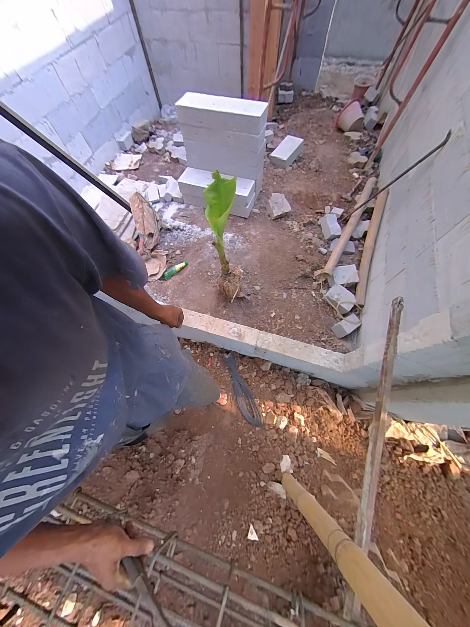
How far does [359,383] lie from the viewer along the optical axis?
43.78 inches

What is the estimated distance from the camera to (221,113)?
126.2 centimetres

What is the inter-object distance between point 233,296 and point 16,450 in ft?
3.873

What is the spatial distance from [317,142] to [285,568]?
306.4 cm

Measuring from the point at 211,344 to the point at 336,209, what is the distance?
155.5 cm

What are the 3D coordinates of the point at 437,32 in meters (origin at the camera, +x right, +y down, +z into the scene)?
(1.337, -1.859, 1.362)

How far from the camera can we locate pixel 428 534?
862mm

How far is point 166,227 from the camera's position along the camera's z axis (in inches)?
64.75

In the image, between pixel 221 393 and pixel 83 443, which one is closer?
pixel 83 443

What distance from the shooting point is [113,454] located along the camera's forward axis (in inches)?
32.92

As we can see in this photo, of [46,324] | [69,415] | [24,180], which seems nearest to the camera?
[24,180]

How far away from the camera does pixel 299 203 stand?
5.947 ft

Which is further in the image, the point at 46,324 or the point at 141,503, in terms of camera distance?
the point at 141,503

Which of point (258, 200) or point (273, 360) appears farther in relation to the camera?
point (258, 200)

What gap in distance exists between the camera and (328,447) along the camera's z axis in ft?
3.477

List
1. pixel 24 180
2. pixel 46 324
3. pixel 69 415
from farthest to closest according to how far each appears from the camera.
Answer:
pixel 69 415 → pixel 46 324 → pixel 24 180

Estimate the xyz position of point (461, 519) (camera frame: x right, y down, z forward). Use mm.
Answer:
(986, 897, 897)

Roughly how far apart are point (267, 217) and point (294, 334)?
96.6cm

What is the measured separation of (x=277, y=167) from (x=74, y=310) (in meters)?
2.215

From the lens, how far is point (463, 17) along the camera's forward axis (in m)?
1.157

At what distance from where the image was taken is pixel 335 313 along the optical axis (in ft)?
4.971

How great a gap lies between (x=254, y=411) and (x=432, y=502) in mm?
864

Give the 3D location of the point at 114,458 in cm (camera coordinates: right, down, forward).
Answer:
(-48.1, 58.0, 82.5)
